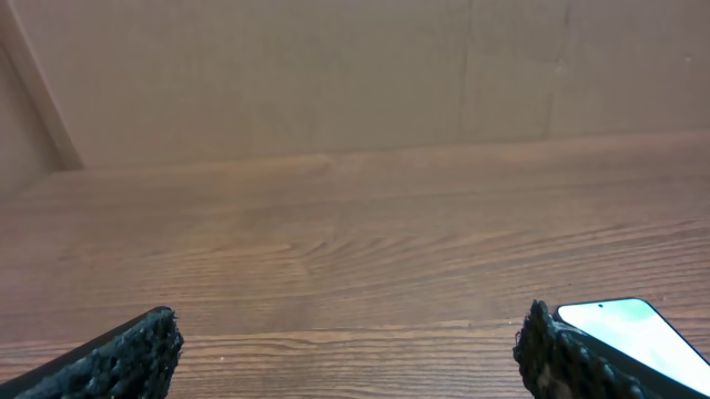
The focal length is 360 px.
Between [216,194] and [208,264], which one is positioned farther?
[216,194]

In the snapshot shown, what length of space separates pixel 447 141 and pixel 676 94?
36.6cm

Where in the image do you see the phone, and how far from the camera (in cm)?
(637,331), 26.2 cm

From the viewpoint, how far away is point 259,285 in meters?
0.346

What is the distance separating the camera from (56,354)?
29.4 cm

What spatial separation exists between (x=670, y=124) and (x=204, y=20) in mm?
757

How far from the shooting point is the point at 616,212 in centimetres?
40.5

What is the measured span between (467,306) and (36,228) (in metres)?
0.544

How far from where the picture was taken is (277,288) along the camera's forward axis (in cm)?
34.1

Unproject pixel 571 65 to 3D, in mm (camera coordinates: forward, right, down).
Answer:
(548, 331, -206)

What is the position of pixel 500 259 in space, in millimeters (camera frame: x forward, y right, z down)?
(352, 141, 59)

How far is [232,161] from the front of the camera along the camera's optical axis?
0.612m

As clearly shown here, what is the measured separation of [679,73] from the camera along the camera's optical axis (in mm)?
554

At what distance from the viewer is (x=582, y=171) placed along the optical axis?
19.38 inches

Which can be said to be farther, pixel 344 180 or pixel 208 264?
pixel 344 180

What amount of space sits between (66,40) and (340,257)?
0.527 metres

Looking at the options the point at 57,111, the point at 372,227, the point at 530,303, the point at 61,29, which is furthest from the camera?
the point at 57,111

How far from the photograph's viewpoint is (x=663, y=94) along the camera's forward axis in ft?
1.870
